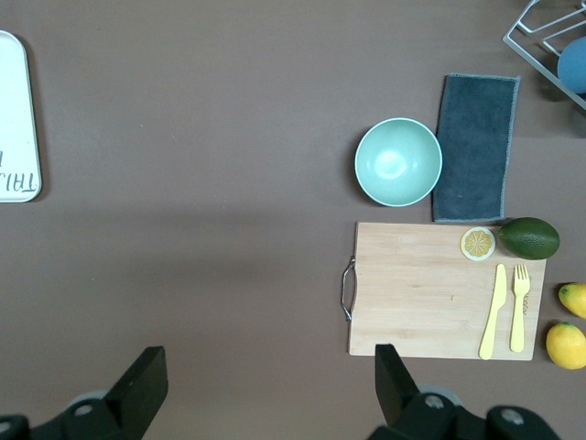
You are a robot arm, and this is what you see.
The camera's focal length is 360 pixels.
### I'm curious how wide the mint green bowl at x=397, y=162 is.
5.3 inches

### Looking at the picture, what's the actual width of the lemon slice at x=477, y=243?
2.3 inches

